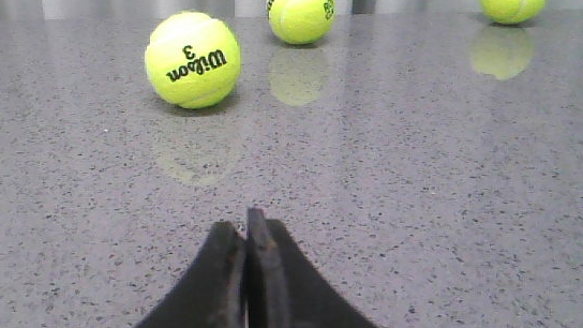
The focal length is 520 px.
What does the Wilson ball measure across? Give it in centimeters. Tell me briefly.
About 6.9 centimetres.

